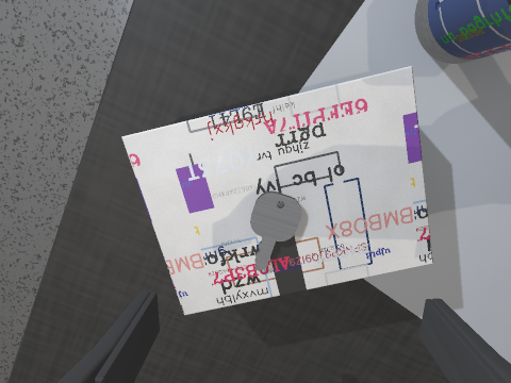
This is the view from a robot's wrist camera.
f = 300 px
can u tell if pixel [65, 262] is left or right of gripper To bring the tool in line with pixel [65, 262], nudge it left.
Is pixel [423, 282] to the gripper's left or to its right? In this image, pixel [423, 282] sits on the gripper's right.
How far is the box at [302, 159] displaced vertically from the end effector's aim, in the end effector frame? In the gripper frame, the vertical correction needed to align with the box at [302, 159] is 52 millimetres up.
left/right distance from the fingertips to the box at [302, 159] The left-right offset of the box at [302, 159] with respect to the end effector is 9 millimetres right.
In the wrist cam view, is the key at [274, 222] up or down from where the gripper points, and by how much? Looking through the wrist camera, the vertical separation between the gripper's forward line and the key at [274, 222] is 19 millimetres up.
